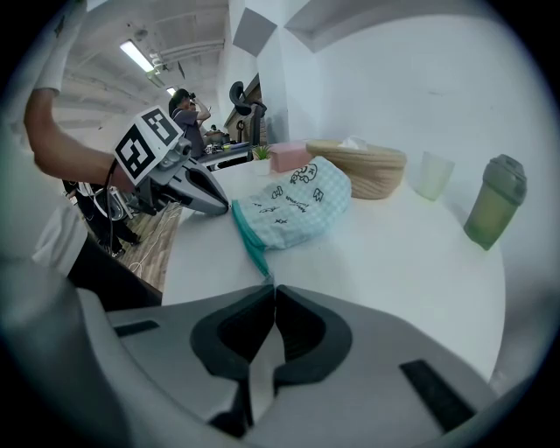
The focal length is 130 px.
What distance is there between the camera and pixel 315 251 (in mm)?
149

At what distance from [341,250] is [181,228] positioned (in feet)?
0.861

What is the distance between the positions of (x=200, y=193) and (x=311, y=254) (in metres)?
0.180

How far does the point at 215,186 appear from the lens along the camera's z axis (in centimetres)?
21.9

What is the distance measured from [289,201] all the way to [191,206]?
15.5 centimetres

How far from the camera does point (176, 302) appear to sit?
10.8 centimetres

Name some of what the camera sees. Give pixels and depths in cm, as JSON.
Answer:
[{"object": "teal strip", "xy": [256, 250], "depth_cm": 14.9}]

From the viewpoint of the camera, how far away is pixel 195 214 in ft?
0.796

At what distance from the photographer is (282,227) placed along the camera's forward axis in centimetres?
16.3

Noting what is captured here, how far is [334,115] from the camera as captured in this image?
526mm

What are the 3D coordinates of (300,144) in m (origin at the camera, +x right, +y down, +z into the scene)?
(0.078, -0.274, 0.428)

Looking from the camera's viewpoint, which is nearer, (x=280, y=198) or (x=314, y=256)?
(x=314, y=256)

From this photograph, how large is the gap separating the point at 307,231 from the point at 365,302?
10.0 centimetres

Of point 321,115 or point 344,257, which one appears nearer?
point 344,257

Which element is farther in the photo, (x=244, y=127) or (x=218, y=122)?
(x=218, y=122)

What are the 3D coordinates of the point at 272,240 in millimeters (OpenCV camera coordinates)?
(-7, 22, 155)

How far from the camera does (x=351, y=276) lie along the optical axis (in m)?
0.118

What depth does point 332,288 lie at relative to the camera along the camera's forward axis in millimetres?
112
